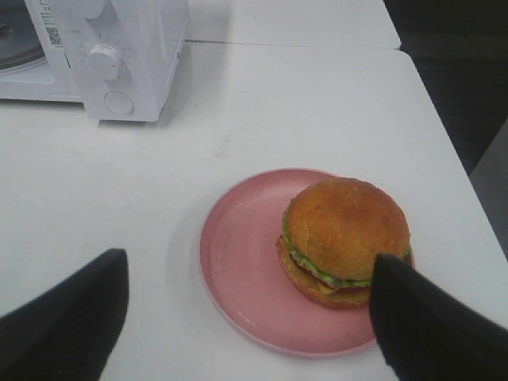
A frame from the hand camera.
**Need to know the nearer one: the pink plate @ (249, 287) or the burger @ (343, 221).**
Going with the burger.

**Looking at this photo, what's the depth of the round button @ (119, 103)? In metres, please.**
I'd estimate 0.506 metres.

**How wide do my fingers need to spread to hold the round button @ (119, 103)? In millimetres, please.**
Around 35 millimetres, I'd say.

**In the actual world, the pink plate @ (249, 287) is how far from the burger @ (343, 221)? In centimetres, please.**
The distance is about 11.9 centimetres.

